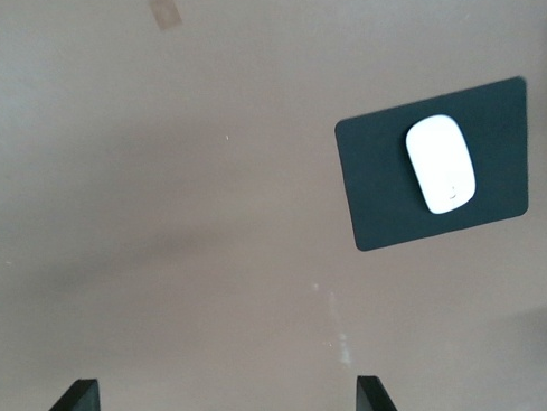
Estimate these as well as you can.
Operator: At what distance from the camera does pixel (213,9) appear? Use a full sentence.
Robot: Pixel (213,9) is at a depth of 0.427 metres.
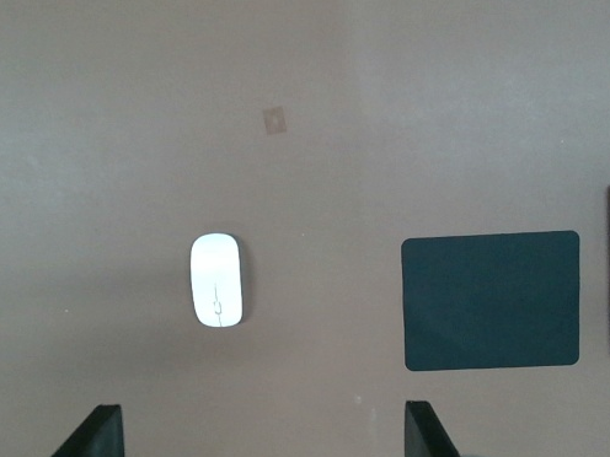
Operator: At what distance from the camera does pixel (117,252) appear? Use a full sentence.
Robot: Pixel (117,252) is at a depth of 0.575 metres.
